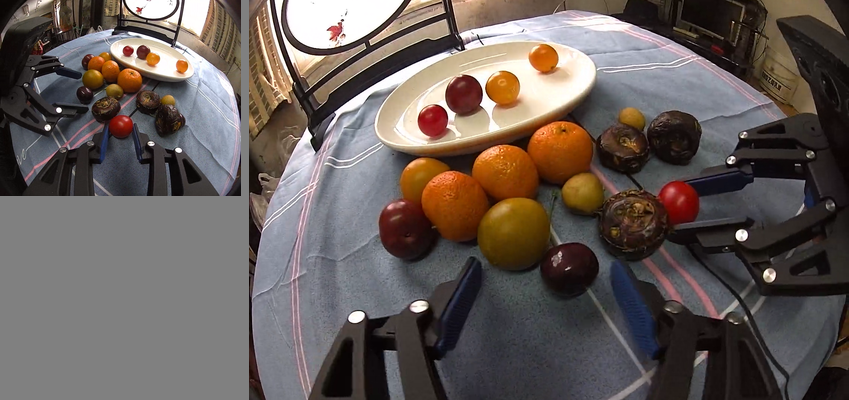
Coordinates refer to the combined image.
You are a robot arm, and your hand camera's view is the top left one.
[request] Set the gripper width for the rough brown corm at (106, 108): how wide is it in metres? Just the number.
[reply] 0.039
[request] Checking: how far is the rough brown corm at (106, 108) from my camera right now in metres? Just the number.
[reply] 0.117
